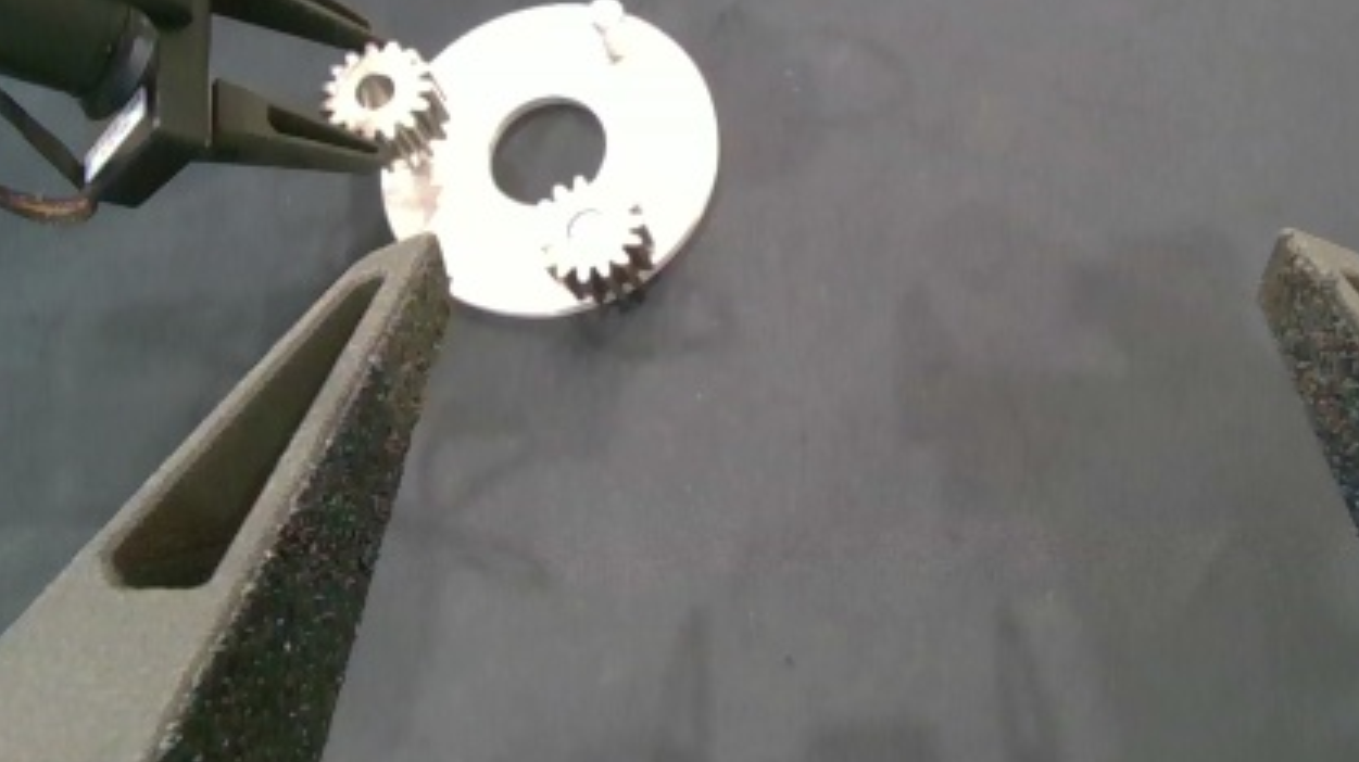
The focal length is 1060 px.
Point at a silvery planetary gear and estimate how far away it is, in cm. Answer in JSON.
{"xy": [386, 102], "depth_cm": 39.8}
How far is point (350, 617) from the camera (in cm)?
9.3
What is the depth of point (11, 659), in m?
0.071
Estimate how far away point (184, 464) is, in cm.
8.6
